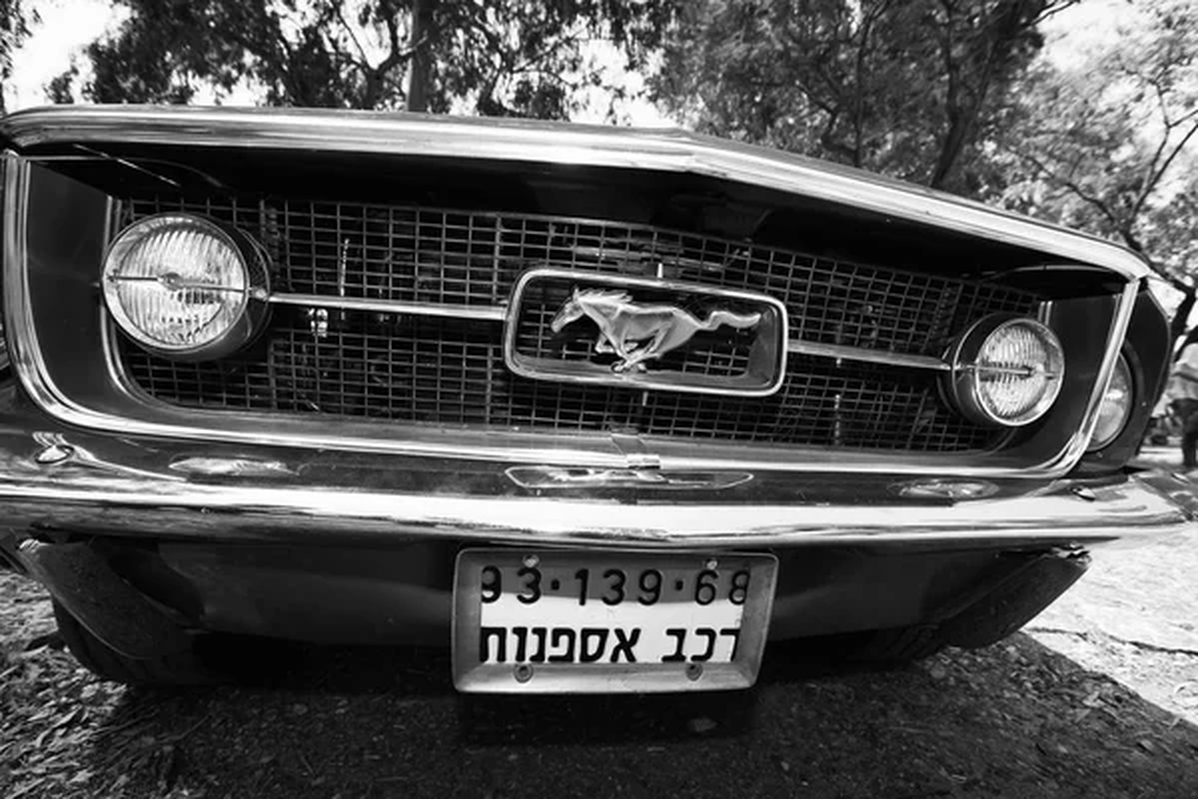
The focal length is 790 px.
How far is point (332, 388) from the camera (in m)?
0.898
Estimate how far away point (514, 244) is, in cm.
85.1
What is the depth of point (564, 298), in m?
0.851
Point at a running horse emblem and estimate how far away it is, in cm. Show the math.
Location: (641, 326)
Edges: (552, 322), (755, 326)
Apparent size = √((755 − 552)² + (326 − 322)²) = 203 px
True size ≈ 21.2 cm
Distance from the camera = focal length × true size / apparent size = 790 × 21.2 / 203 = 82.5 cm
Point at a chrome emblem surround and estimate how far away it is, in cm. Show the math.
Location: (643, 332)
Edges: (506, 322), (785, 346)
Apparent size = √((785 − 506)² + (346 − 322)²) = 280 px
True size ≈ 29.8 cm
Distance from the camera = focal length × true size / apparent size = 790 × 29.8 / 280 = 84.1 cm
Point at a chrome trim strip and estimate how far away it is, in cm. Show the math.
Location: (392, 306)
Edges: (266, 298), (506, 314)
Apparent size = √((506 − 266)² + (314 − 298)²) = 241 px
True size ≈ 25.2 cm
Distance from the camera = focal length × true size / apparent size = 790 × 25.2 / 241 = 82.6 cm
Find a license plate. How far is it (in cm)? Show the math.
Location: (609, 622)
Edges: (454, 622), (765, 618)
Apparent size = √((765 − 454)² + (622 − 618)²) = 311 px
True size ≈ 30.4 cm
Distance from the camera = focal length × true size / apparent size = 790 × 30.4 / 311 = 77.2 cm
